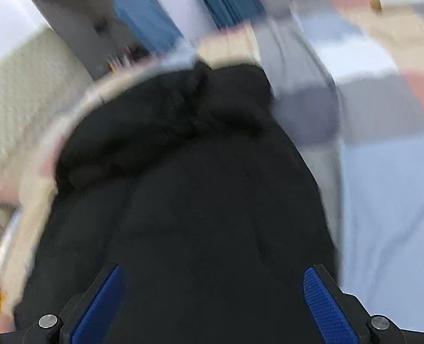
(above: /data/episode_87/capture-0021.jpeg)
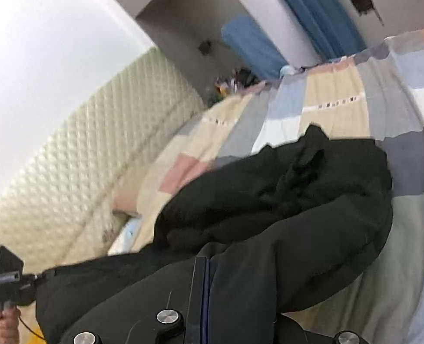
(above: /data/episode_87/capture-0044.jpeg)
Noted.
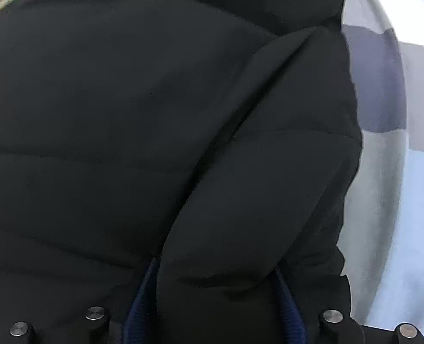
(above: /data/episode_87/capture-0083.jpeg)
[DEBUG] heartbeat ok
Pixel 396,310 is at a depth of 12.5 centimetres.
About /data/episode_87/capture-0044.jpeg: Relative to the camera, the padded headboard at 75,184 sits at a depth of 101.8 centimetres.
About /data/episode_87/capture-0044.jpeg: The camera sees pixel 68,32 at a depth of 115.0 centimetres.
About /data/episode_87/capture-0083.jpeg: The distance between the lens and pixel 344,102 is 11.3 centimetres.
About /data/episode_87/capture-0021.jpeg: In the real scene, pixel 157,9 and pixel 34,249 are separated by 130.1 centimetres, point to point.
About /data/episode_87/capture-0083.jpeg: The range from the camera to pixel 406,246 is 14.3 centimetres.
